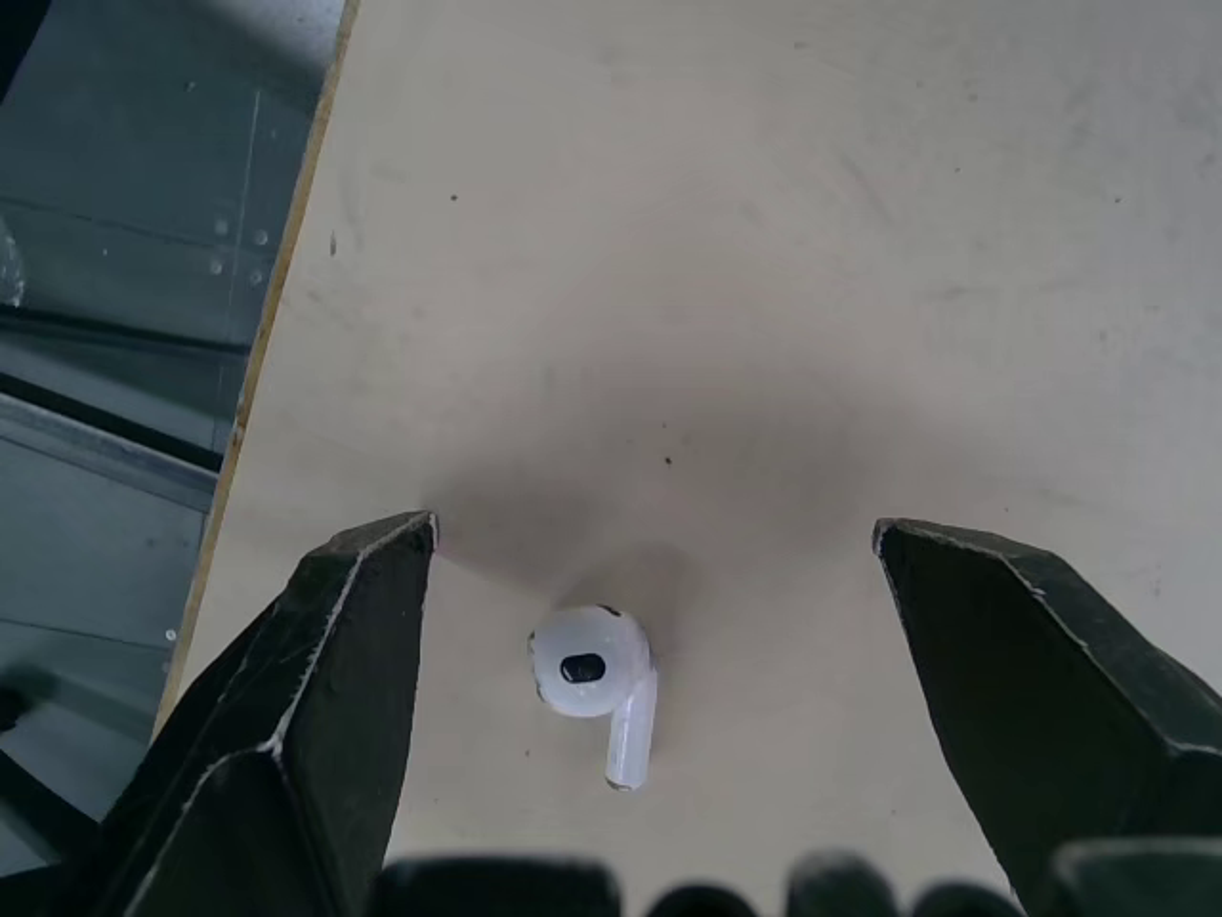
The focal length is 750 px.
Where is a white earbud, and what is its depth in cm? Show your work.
Location: (592, 658)
Edges: (581, 608), (620, 788)
Size in the image = sqrt((620 - 581)^2 + (788 - 608)^2) = 184 px
True size ≈ 2.7 cm
Distance from the camera = focal length * true size / size in the image = 750 * 2.7 / 184 = 11.0 cm
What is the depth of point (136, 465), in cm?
75.8
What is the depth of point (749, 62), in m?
0.10
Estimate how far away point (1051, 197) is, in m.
0.10
